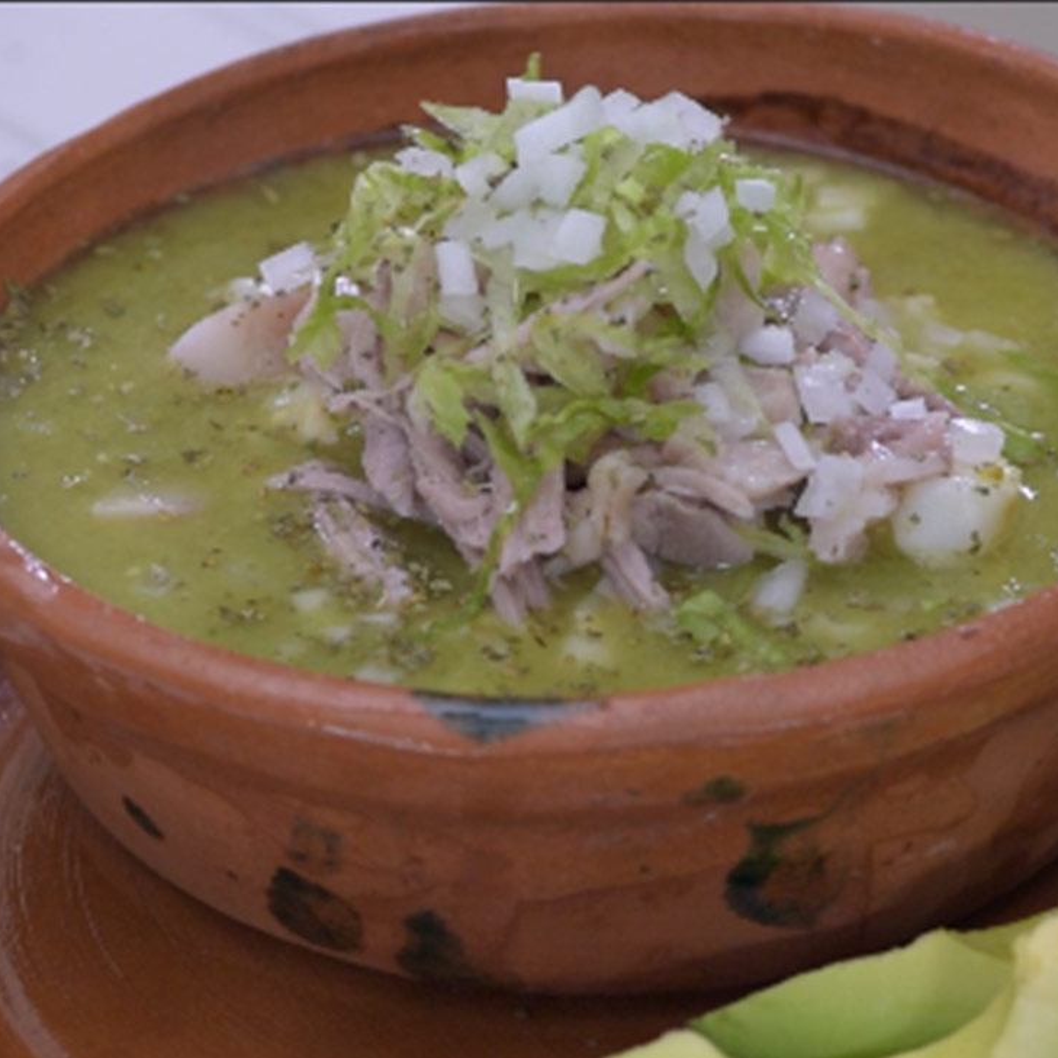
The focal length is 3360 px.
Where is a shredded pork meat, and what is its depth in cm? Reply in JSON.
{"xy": [636, 475], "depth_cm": 41.9}
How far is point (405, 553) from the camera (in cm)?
43.0
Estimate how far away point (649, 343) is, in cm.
41.9
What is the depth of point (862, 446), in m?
0.431
